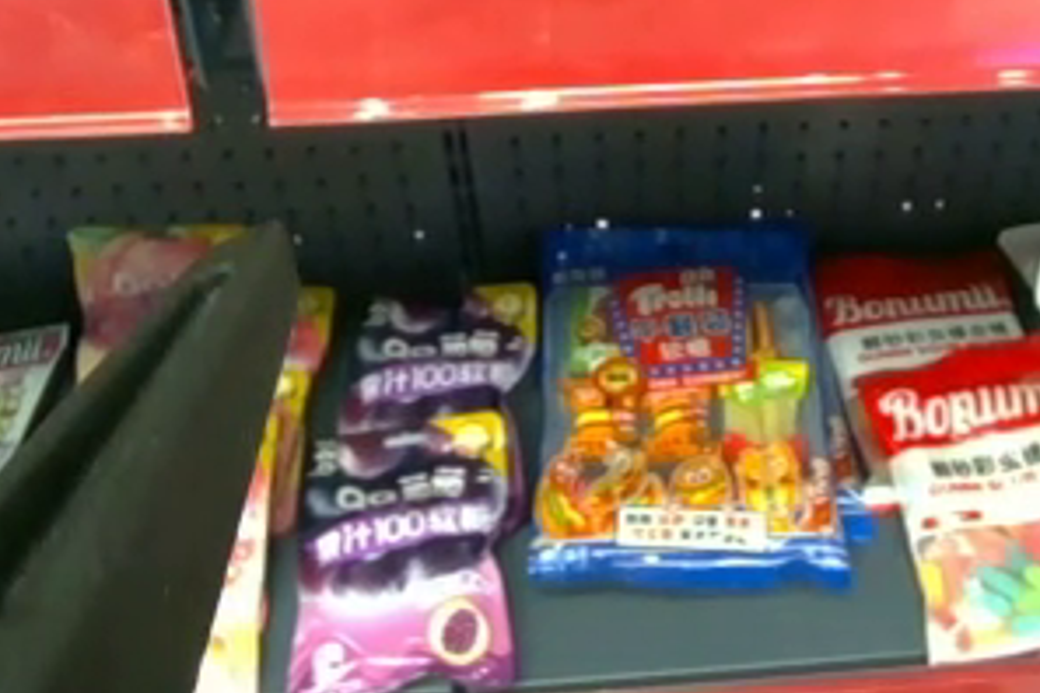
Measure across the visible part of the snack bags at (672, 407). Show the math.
True size ~ 15.5 cm
Endpoints: (541, 407), (828, 407)
Apparent size = 828 - 541 = 287 px
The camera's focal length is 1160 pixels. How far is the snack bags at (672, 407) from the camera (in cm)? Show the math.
Depth = focal length * true size / apparent size = 1160 * 15.5 / 287 = 62.6 cm
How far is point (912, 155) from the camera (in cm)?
69.1
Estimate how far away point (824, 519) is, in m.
0.58
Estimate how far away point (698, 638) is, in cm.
56.6
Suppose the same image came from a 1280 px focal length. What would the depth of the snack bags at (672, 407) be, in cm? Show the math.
Depth = focal length * true size / apparent size = 1280 * 15.5 / 287 = 69.1 cm
